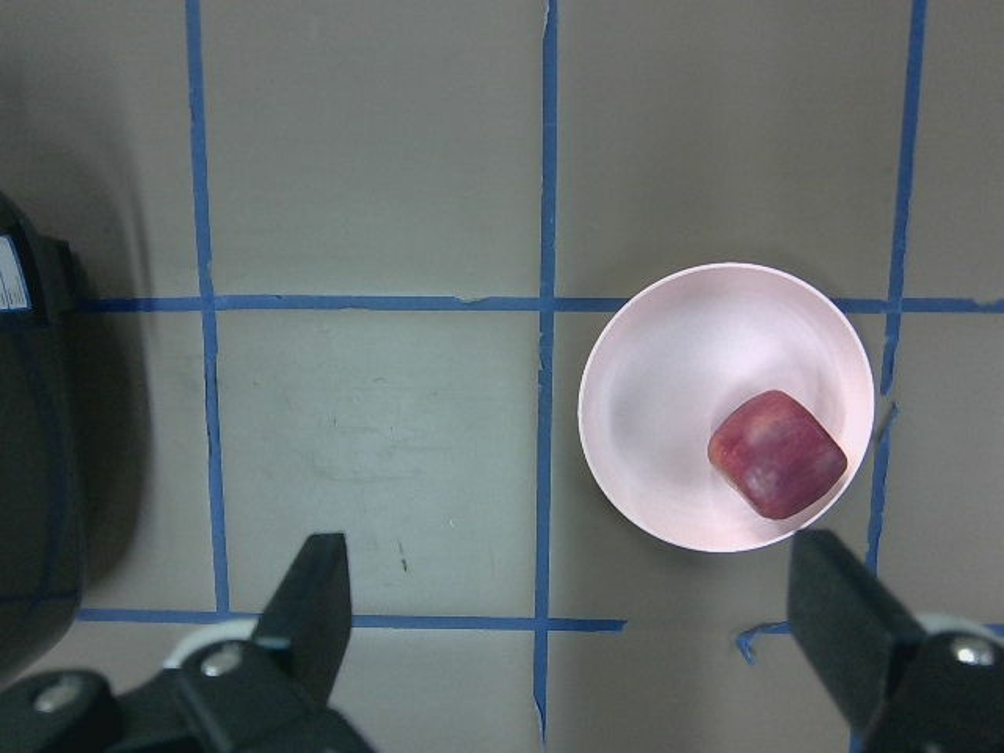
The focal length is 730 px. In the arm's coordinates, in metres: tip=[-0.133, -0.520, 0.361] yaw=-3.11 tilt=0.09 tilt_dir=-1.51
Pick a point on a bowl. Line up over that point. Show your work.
Bowl: at (716, 336)
Going straight down, the gripper lands at: (544, 369)
Error right in the picture ≈ 0.119 m
Error up in the picture ≈ 0.022 m
Picture right, in the arm's axes = (cos(yaw), sin(yaw)) = (cos(-3.11), sin(-3.11)) = (-1.000, -0.032)
Picture up, in the arm's axes = (-sin(yaw), cos(yaw)) = (0.032, -1.000)
Move = error right × picture right + error up × picture up = 0.119 × (-1.000, -0.032) + 0.022 × (0.032, -1.000) = (-0.118, -0.026) m
New position = tip + move = (-0.133, -0.520) + (-0.118, -0.026) = (-0.251, -0.546) m
Length of the move = √((-0.118)² + (-0.026)²) = 0.121 m
Lined up to begin with (within 0.02 m)? 0.121 ≥ 0.02, so no
